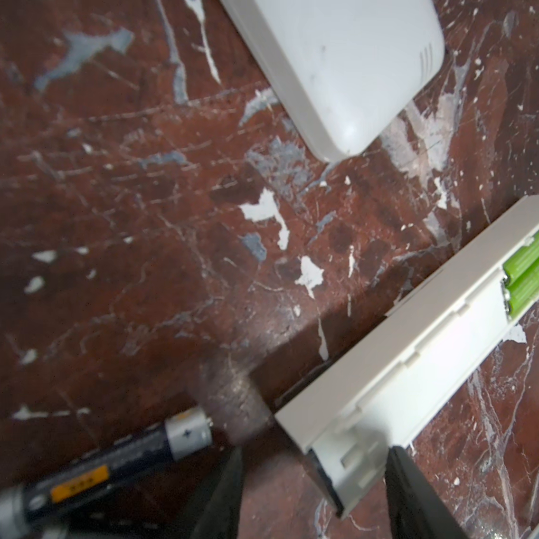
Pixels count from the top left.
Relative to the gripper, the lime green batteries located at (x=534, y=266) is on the right.
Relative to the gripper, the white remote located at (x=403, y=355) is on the right.
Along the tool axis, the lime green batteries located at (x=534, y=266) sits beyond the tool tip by 5.7 cm.
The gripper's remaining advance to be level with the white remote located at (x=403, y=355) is 1.6 cm.
